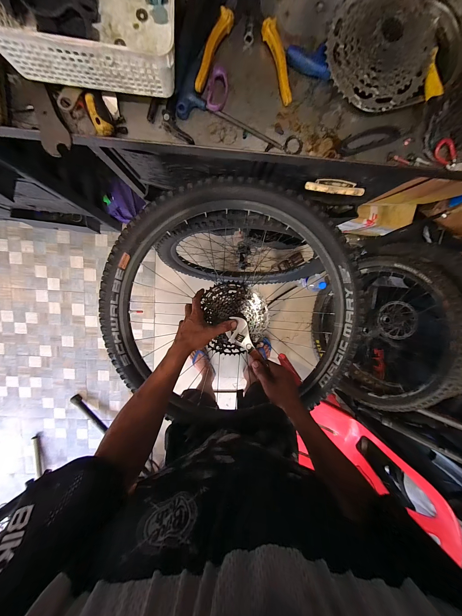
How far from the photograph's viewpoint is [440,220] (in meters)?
0.897

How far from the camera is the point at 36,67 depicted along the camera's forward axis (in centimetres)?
30.8

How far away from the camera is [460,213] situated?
0.822 metres

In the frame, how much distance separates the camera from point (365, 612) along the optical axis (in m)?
0.161

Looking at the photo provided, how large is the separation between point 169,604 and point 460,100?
2.590 ft

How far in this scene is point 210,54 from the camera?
0.356 metres

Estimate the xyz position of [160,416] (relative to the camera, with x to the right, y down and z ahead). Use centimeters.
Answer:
(-13.0, 20.0, 40.6)

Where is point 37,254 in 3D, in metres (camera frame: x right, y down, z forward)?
(-1.056, -0.290, 1.199)

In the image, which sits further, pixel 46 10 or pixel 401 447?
pixel 401 447

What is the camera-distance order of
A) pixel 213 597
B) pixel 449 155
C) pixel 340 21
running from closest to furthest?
pixel 213 597 < pixel 340 21 < pixel 449 155

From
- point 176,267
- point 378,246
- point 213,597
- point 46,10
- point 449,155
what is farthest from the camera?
point 378,246

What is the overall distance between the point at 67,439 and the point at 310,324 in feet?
5.375

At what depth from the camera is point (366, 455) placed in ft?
3.707

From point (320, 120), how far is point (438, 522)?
1181 millimetres

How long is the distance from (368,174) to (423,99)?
126mm

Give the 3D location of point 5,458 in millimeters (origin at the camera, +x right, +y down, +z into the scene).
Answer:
(-1365, 912, 1333)

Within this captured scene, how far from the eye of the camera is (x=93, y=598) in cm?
16.9

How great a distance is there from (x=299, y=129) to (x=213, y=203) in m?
0.233

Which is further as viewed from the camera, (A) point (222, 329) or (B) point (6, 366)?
(B) point (6, 366)

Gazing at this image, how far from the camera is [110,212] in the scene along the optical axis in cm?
100.0

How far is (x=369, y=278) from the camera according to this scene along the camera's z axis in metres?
1.059

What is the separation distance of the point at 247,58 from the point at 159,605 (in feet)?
2.284

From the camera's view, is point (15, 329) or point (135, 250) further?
point (15, 329)
